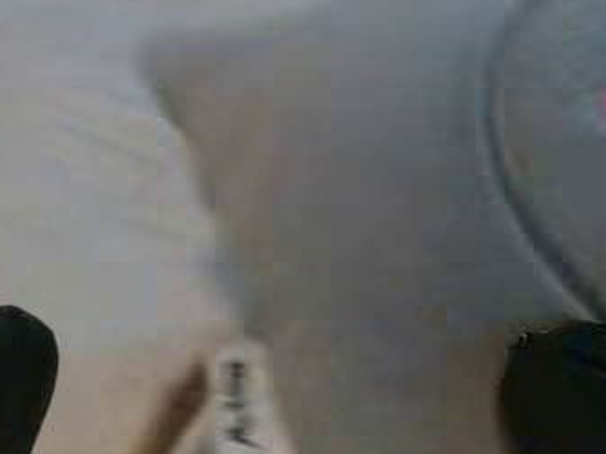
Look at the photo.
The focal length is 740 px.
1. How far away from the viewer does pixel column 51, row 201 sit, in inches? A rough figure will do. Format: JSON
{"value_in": 12}
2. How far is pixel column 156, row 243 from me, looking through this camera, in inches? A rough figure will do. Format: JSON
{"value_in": 11}
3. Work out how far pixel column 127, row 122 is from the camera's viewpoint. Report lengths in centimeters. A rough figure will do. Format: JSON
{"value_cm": 32}
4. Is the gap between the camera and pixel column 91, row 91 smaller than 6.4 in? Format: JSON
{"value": false}
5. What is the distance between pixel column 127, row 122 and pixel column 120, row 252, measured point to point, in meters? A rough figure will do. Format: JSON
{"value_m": 0.07}
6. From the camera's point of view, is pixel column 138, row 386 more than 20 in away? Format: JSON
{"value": false}
